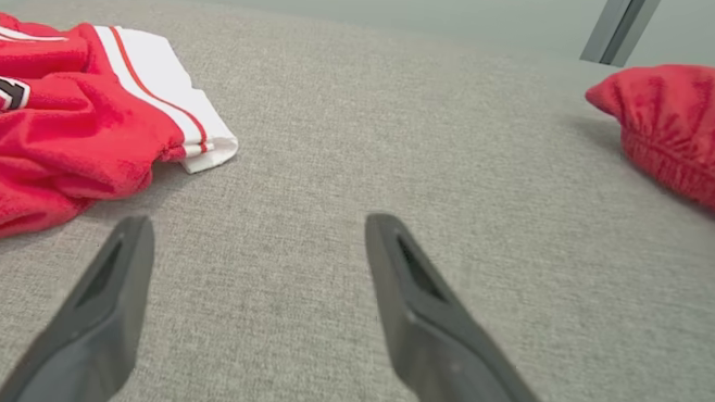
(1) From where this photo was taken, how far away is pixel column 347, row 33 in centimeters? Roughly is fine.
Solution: 42 centimetres.
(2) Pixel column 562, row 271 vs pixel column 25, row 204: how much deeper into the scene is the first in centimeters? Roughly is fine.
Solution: 6 centimetres.
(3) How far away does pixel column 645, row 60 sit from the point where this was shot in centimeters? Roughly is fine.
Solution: 79 centimetres.
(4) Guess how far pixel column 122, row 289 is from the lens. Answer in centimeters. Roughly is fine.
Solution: 8 centimetres.
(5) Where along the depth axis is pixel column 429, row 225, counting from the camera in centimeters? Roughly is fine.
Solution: 24 centimetres.
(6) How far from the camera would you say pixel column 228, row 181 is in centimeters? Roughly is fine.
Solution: 24 centimetres.
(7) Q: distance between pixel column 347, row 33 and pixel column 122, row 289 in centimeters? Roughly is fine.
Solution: 38 centimetres.
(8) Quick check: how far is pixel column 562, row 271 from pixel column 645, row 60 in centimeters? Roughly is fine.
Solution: 67 centimetres.
